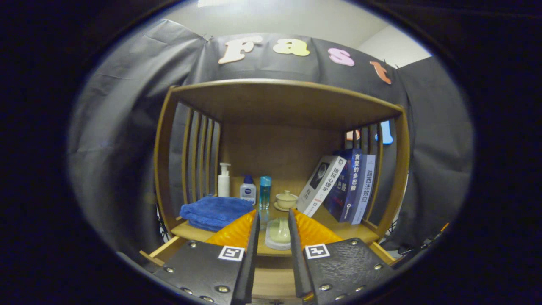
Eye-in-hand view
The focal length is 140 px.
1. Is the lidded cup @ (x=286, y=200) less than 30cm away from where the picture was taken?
no
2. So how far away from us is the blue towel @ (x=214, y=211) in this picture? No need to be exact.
About 30cm.
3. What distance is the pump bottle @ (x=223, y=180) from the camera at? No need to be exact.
The depth is 49cm.
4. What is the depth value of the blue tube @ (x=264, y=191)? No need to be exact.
Approximately 49cm.
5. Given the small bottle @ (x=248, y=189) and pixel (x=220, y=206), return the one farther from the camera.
That's the small bottle @ (x=248, y=189).
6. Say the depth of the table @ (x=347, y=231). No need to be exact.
Close to 31cm.
